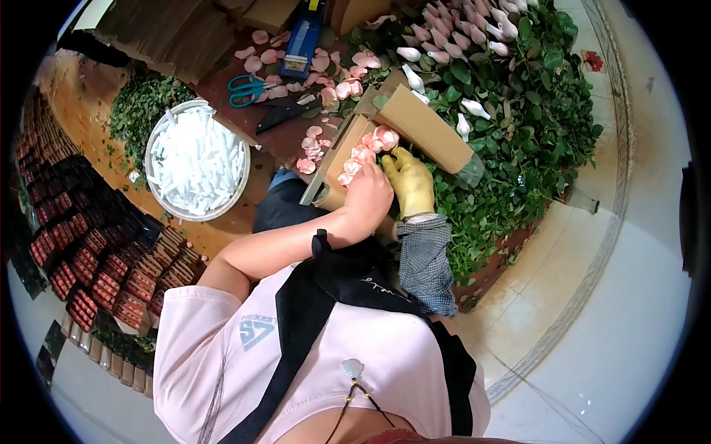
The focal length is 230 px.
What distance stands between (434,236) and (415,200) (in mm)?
69

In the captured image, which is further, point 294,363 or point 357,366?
point 357,366

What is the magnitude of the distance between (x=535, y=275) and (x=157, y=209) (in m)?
2.336

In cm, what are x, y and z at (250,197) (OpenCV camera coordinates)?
(-65.5, -14.5, 138.1)

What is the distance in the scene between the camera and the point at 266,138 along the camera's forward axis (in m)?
0.478

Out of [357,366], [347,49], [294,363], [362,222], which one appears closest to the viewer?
[294,363]

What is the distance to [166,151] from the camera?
744 mm

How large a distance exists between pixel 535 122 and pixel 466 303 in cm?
89.4

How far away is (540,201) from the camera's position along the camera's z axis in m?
0.659

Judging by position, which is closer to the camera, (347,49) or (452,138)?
(452,138)

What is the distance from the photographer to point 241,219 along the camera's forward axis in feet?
4.644

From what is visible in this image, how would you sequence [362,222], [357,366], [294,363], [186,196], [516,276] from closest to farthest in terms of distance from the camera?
[294,363] < [357,366] < [362,222] < [186,196] < [516,276]

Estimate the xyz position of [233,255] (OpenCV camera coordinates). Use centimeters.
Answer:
(-18.3, 5.5, 31.9)

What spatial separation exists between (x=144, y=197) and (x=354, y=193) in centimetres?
168.0

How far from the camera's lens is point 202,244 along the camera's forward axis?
1.359 m

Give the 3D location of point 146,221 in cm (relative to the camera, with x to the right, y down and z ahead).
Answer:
(-143.7, 1.0, 111.2)

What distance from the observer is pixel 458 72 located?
1.275 feet

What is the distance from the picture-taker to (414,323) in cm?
23.9

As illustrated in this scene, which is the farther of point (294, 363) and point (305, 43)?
point (305, 43)

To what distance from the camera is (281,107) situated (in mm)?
443

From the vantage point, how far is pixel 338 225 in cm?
32.8

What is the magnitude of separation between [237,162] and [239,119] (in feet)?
1.681

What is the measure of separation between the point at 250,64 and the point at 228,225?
121.5 cm
